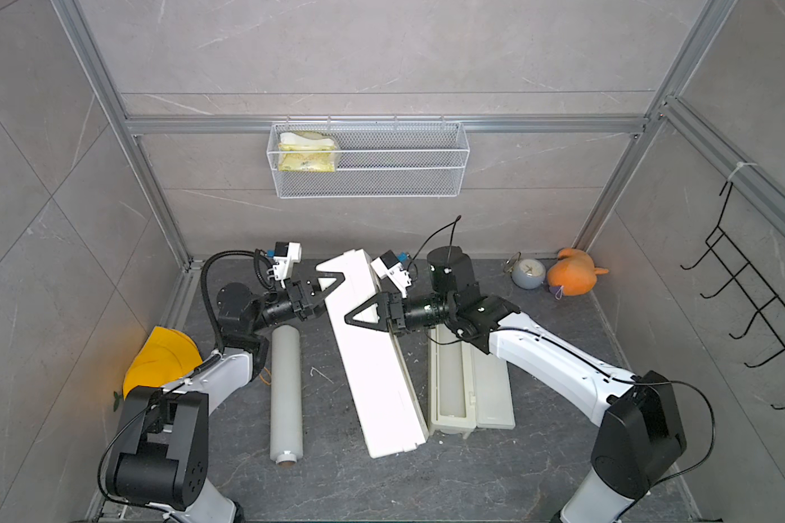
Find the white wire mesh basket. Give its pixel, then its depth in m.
(328, 160), 0.878 m
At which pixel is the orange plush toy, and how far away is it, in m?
(575, 271), 1.090 m
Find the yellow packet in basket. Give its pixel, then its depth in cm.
(315, 152), 88.3 cm
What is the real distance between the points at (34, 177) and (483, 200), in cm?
98.2
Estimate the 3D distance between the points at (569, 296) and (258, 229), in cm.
89.2
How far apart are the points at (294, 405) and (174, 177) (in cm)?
66.3
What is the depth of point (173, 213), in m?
1.146
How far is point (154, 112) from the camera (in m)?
0.927
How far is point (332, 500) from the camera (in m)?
0.812
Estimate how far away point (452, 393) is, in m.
0.875
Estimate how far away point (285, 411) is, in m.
0.879
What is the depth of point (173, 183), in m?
1.077
